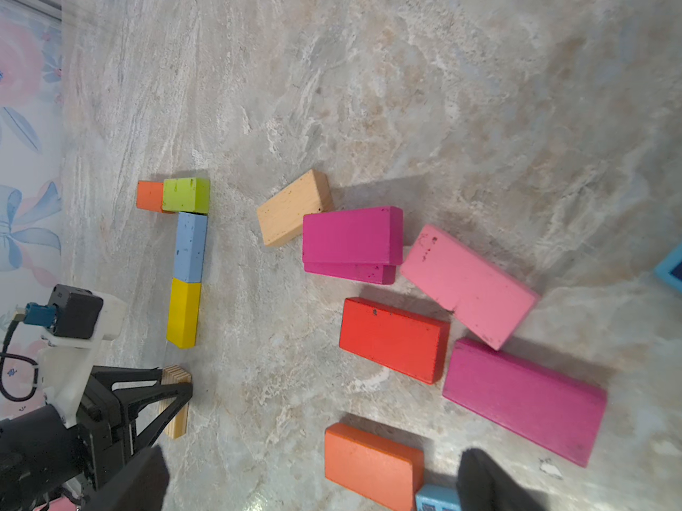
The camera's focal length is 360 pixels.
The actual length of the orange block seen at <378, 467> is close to 6.1 cm.
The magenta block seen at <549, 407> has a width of 3.0 cm.
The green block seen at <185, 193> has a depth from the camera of 34.0 cm.
